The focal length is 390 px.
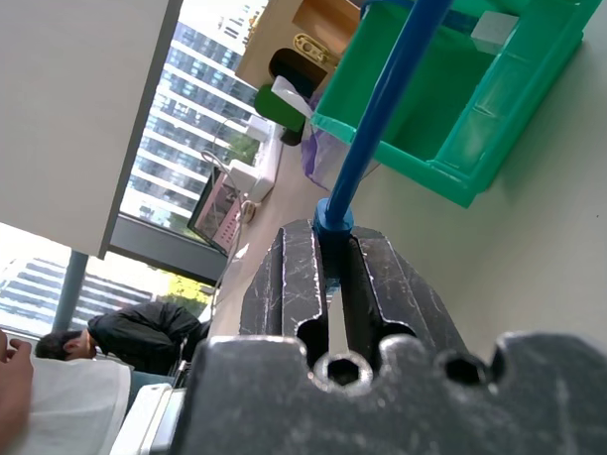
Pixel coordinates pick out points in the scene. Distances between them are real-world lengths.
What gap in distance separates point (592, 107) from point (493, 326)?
111 millimetres

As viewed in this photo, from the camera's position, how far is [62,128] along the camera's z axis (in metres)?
0.872

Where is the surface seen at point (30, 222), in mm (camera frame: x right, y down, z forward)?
(-716, -13, 1011)

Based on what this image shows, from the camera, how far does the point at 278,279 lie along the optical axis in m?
0.073

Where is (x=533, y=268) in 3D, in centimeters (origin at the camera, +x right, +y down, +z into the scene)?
(10.4, 1.9, 18.0)

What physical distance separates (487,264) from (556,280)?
3.8cm

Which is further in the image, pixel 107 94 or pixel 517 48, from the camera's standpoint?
pixel 107 94

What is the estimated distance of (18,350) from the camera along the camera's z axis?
61.4 cm

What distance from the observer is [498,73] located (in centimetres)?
18.3

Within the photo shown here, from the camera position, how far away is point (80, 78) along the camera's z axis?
32.15 inches

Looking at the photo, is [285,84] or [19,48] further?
[19,48]

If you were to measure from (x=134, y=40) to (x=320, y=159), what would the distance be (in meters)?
0.640

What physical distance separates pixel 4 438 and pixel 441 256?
0.650m

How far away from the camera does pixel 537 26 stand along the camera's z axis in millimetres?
180

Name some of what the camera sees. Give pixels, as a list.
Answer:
- cable [382, 107]

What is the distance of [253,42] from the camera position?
413 millimetres

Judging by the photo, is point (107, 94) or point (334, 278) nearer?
point (334, 278)

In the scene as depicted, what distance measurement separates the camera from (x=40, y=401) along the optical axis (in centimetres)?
60.3
